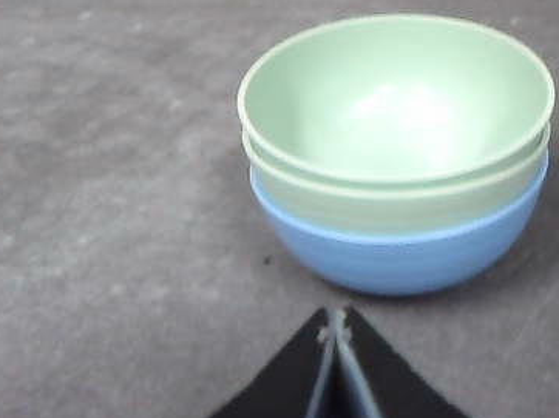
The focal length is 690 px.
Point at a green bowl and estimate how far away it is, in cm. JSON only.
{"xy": [371, 101], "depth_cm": 35.8}
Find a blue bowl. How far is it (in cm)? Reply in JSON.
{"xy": [433, 261], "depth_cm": 27.4}
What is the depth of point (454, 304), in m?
0.31
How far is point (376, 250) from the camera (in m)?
0.27
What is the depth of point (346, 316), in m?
0.13
